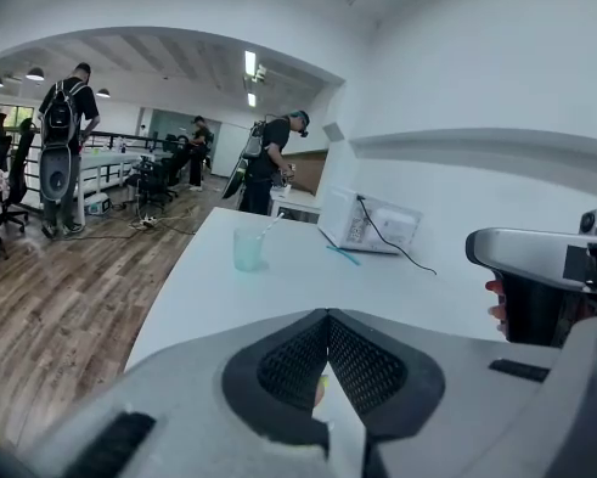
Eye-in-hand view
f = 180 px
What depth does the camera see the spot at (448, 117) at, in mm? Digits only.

682

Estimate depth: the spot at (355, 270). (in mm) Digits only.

622

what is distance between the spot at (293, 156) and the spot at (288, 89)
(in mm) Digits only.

1691

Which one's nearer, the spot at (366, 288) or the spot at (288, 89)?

spot at (366, 288)

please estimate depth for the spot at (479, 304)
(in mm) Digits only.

509

